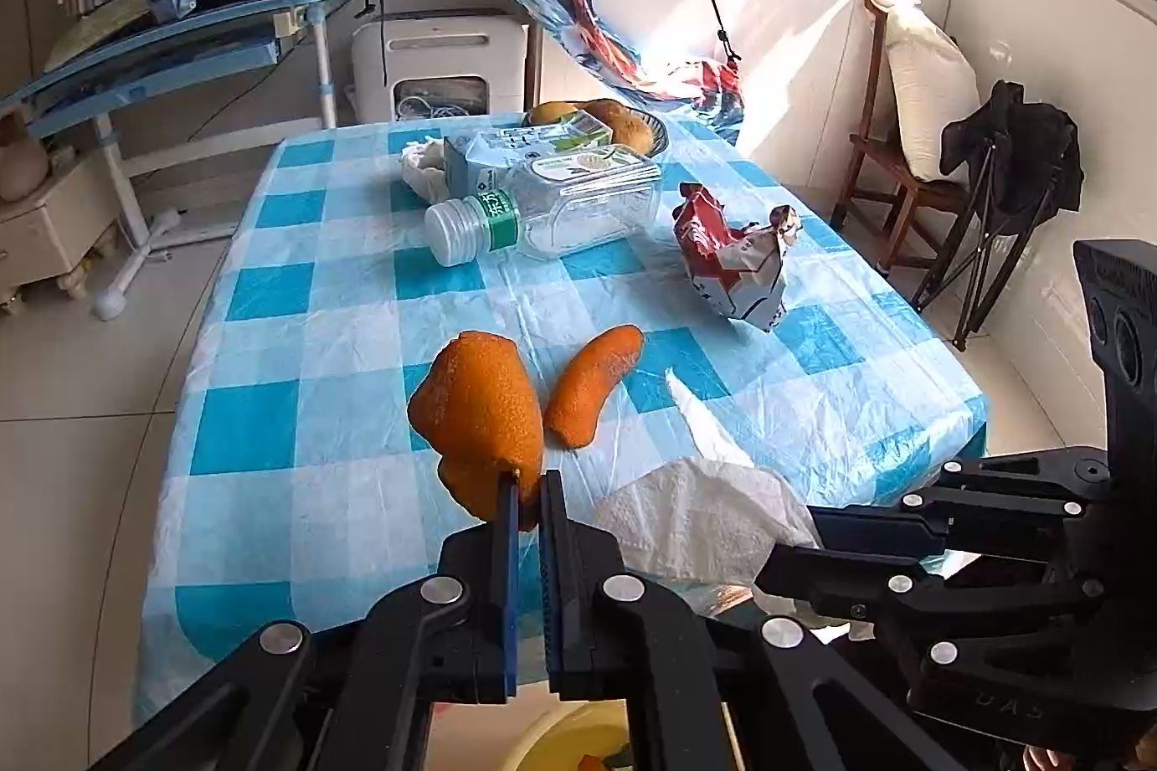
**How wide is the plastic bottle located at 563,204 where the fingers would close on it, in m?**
0.066 metres wide.

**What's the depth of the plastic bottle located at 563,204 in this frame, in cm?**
31.0 centimetres.

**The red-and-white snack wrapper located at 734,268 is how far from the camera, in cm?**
It's 27.2 centimetres away.

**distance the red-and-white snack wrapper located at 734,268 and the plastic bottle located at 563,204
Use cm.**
~11.1 centimetres

